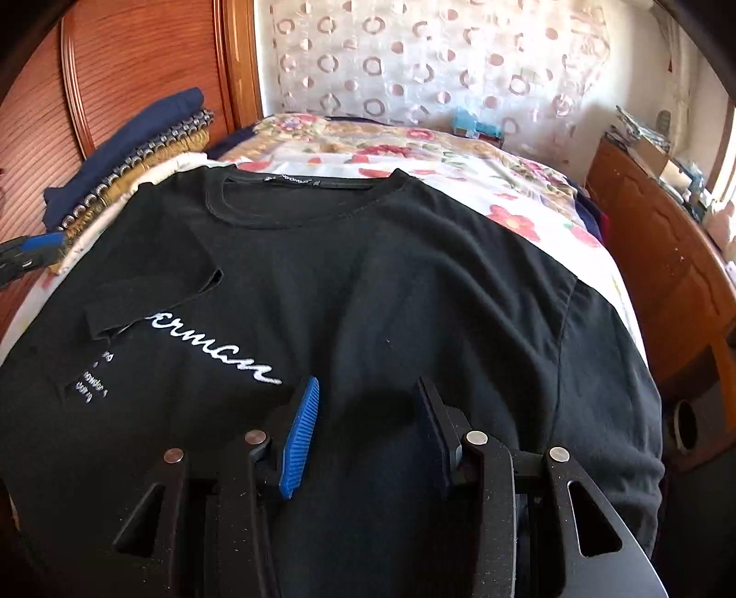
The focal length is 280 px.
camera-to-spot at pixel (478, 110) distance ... 131.4 cm.
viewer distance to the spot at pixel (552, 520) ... 4.5 cm.
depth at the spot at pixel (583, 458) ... 9.1 cm.
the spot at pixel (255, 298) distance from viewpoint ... 16.0 cm.
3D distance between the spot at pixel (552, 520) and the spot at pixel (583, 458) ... 7.2 cm.
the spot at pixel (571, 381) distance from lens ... 12.0 cm.
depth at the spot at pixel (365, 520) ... 9.3 cm.
